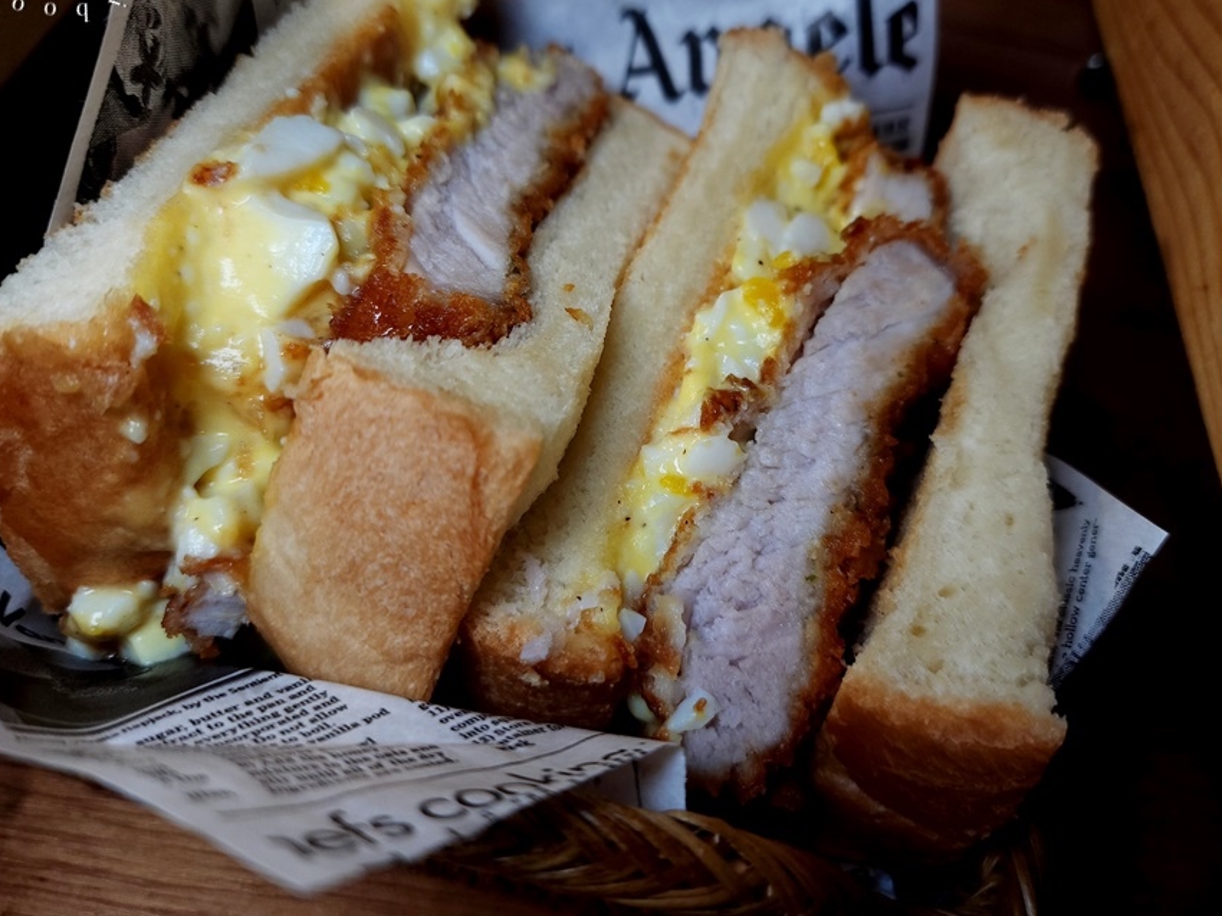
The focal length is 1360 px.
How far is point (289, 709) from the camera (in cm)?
17.7
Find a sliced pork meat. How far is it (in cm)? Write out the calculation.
Position in the image: (798, 515)
Endpoints: (692, 777), (926, 229)
Size in pixels = √((926 − 692)² + (777 − 229)²) = 596 px
Physical size ≈ 8.5 cm
Depth = focal length × physical size ÷ size in pixels = 1360 × 8.5 ÷ 596 = 19.4 cm
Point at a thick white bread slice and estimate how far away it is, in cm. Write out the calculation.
Position in the image: (976, 509)
Endpoints: (929, 846), (1041, 115)
Size in pixels = √((1041 − 929)² + (846 − 115)²) = 740 px
Physical size ≈ 10.5 cm
Depth = focal length × physical size ÷ size in pixels = 1360 × 10.5 ÷ 740 = 19.3 cm
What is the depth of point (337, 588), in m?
0.18
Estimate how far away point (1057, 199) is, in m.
0.23
